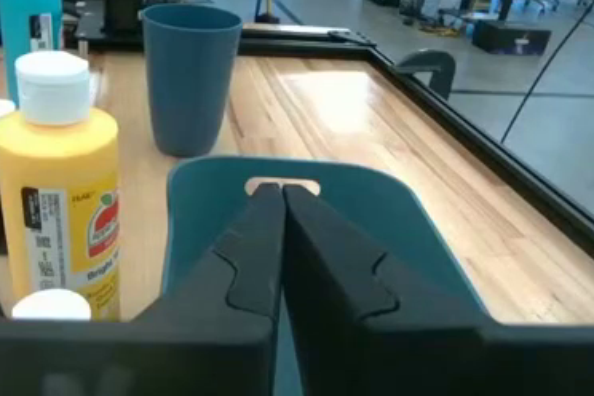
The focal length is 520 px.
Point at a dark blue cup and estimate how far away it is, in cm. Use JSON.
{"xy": [190, 31], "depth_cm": 40.3}
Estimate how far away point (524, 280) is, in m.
0.370
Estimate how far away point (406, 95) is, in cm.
67.8
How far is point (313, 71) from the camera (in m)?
0.728
